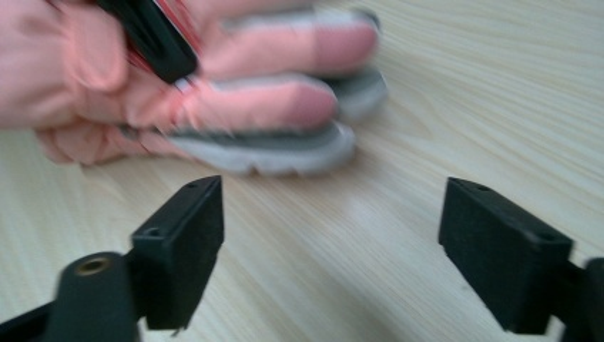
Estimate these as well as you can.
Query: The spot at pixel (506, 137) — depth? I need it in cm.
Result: 18.3
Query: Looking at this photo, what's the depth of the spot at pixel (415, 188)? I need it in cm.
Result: 17.2
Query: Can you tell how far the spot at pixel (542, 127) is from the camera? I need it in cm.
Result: 18.4
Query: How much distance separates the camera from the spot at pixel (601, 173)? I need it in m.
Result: 0.165
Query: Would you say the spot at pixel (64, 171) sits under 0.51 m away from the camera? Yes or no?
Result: Yes
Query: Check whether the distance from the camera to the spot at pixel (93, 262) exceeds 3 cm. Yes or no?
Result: Yes
